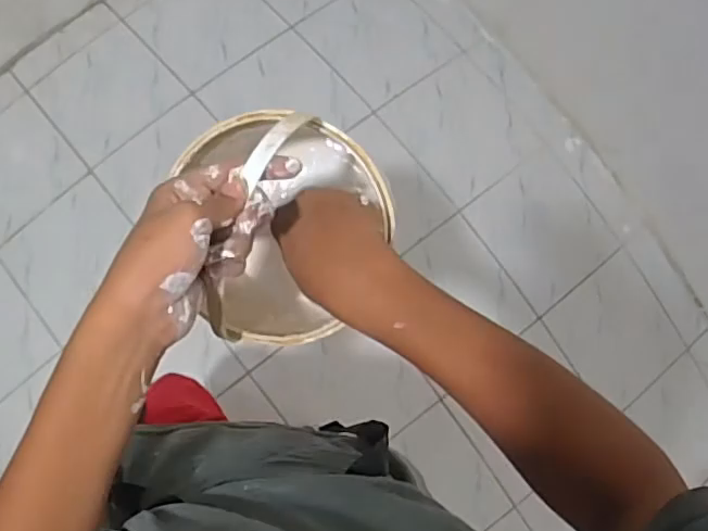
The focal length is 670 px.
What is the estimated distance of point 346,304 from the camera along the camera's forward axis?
0.415m

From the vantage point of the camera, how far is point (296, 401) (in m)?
1.472

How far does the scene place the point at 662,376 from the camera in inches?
59.13

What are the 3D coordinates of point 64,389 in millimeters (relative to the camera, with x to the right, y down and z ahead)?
(-154, 64, 329)

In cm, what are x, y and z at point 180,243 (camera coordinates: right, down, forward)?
(-9.1, -1.3, 34.8)

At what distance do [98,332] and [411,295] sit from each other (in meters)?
0.183

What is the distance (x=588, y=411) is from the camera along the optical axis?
0.363 meters

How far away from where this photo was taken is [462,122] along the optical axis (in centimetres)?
154.4

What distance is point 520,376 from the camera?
37.7cm

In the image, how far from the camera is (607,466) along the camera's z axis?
350 millimetres

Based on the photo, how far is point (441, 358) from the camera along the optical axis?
1.271ft

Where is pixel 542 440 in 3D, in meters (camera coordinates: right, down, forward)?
(0.111, 0.095, 0.367)

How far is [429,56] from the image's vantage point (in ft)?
5.158
